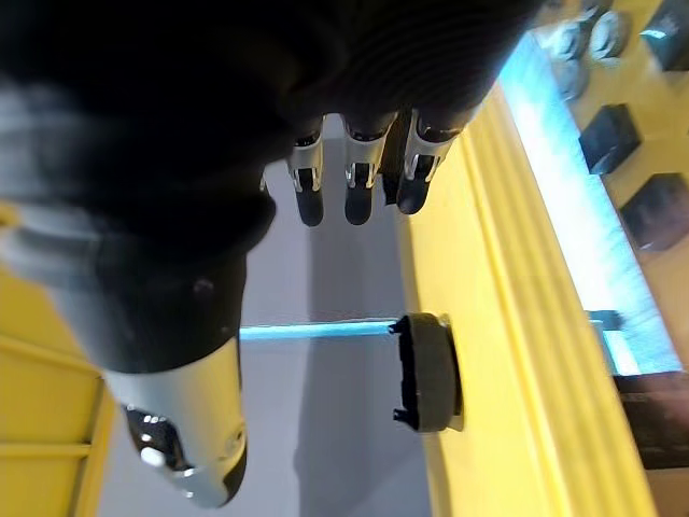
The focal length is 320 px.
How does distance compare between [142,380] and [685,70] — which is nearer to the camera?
[142,380]

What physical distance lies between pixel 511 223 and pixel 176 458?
0.251 m

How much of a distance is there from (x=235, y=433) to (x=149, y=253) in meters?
0.059

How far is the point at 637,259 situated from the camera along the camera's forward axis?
63.2 centimetres

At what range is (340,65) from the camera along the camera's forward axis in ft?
0.188

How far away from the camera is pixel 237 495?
0.836m

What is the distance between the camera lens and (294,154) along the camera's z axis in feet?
0.542

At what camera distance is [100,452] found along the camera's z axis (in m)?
0.627

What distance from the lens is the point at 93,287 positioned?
2.14 inches

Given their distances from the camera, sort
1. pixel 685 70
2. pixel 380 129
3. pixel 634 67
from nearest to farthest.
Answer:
1. pixel 380 129
2. pixel 685 70
3. pixel 634 67

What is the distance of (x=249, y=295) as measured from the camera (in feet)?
3.598

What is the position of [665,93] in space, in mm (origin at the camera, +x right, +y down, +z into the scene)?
(561, -300, 545)

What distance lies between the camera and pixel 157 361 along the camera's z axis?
64mm

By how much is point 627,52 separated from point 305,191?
0.798m

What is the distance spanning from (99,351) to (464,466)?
400 millimetres

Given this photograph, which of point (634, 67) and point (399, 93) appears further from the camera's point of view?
point (634, 67)

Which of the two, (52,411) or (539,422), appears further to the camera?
(52,411)

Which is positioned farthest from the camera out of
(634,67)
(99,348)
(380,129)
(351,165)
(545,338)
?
(634,67)

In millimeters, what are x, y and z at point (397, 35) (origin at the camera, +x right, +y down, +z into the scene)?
(11, -40, 57)

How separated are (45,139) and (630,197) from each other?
2.745ft

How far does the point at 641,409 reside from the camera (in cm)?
41.1

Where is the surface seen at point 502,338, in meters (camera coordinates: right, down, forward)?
(0.113, 0.047, 0.224)
